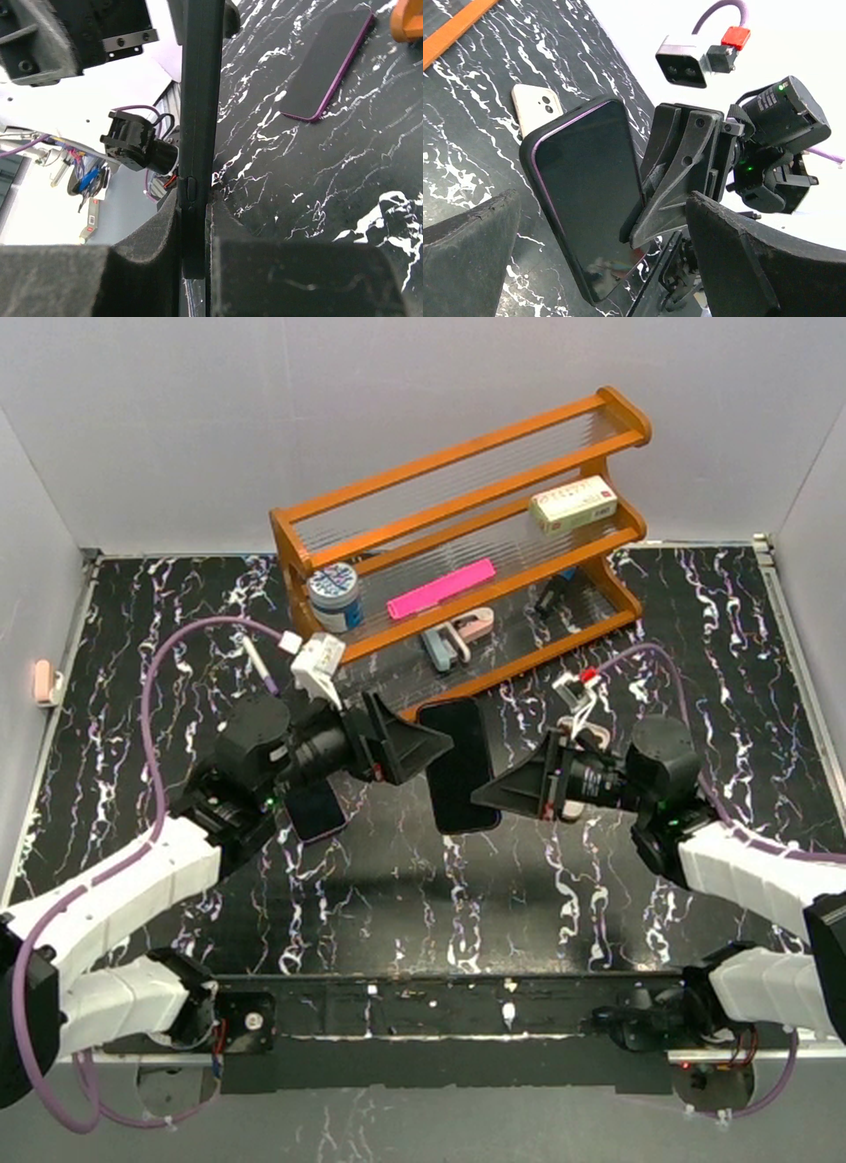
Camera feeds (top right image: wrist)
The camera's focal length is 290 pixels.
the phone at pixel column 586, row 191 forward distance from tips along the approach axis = 15 mm
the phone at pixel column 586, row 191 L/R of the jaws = Left
